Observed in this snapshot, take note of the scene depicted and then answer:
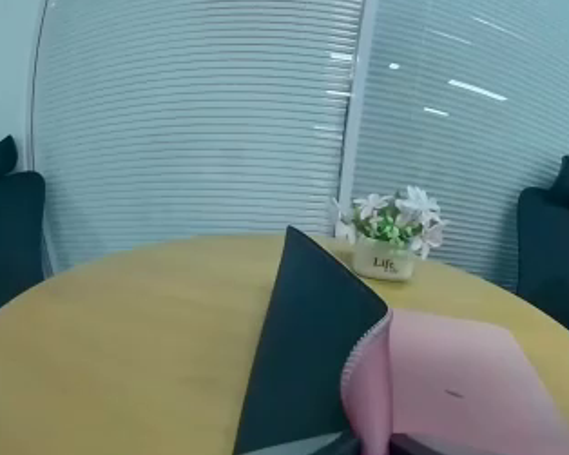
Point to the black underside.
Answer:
(301, 345)

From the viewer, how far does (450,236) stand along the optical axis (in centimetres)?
79.7

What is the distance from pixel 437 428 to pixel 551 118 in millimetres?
1079

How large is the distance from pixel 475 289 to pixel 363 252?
267mm

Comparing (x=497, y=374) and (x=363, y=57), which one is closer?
(x=497, y=374)

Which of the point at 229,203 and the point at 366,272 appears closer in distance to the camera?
the point at 366,272

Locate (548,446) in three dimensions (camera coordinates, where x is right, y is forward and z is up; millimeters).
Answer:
(222, 112, -184)

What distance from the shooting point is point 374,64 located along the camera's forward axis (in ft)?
2.409

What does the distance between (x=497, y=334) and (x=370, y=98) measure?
27.60 inches

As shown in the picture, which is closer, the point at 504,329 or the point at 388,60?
the point at 504,329

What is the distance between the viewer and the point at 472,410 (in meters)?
0.175

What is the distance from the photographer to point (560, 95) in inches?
25.01

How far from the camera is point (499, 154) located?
2.372 feet

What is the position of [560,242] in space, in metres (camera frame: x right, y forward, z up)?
(0.899, 0.622, 0.012)

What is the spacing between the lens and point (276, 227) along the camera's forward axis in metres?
0.870

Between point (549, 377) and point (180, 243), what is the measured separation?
2.666ft

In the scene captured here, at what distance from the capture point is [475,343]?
28.3 cm

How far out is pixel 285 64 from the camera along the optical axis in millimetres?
769
